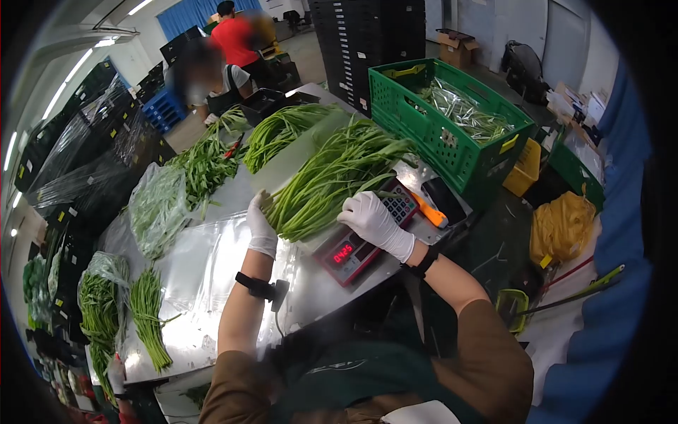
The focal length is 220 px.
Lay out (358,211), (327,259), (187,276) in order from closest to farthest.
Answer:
(358,211) < (327,259) < (187,276)

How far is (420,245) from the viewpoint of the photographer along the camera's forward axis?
1.297 ft

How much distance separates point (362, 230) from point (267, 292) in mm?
227

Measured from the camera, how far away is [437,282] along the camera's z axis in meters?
0.369

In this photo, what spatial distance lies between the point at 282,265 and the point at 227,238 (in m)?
0.224

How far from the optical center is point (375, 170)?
50.7 cm

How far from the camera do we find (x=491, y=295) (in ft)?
3.428

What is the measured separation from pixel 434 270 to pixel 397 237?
10.1 cm

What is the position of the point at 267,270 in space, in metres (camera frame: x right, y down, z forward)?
(-0.122, 0.125, 0.419)

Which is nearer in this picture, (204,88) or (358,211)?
(358,211)

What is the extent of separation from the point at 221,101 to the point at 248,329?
132.6cm

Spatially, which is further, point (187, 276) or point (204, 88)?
point (204, 88)

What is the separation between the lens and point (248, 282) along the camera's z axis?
1.285 ft

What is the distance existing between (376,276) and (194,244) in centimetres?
65.4

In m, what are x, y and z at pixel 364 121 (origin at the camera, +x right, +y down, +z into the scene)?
(0.114, -0.269, 0.621)

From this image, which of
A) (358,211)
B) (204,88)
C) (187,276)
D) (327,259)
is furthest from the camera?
(204,88)

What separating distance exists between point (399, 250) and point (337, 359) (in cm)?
30.4

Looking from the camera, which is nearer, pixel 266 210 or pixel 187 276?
pixel 266 210

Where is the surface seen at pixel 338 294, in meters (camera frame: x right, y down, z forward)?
(0.027, 0.215, 0.518)

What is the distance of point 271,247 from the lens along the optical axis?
1.433ft

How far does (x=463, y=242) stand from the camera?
4.011ft

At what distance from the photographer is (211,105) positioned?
3.783 feet

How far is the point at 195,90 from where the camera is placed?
3.933ft
